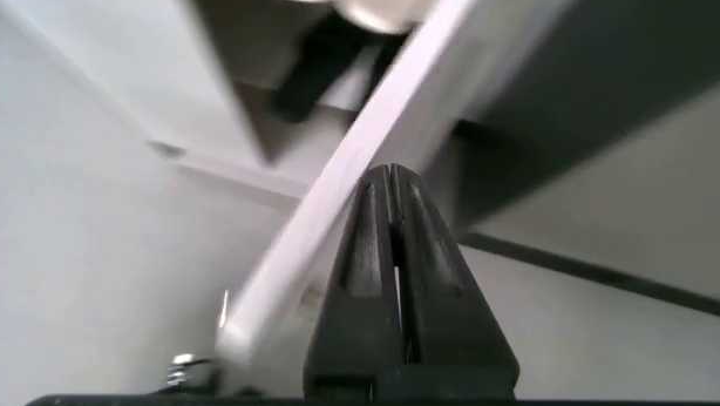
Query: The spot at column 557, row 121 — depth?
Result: It's about 52.5 centimeters away.
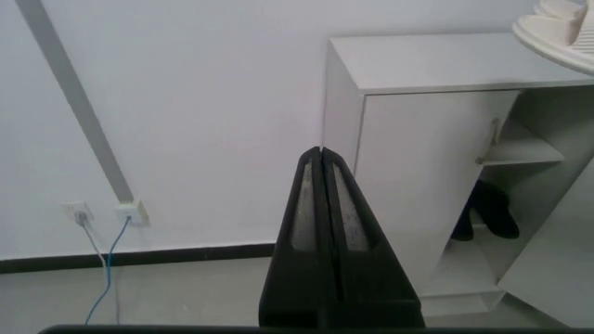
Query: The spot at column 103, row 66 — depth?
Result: It's about 68.3 centimeters away.
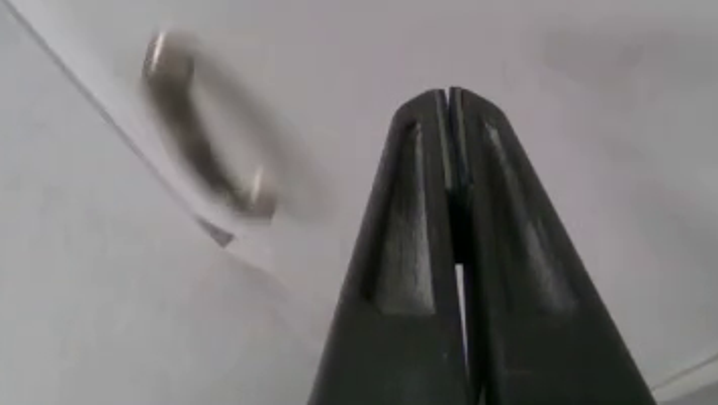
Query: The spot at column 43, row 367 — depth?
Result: It's about 100.3 centimeters away.
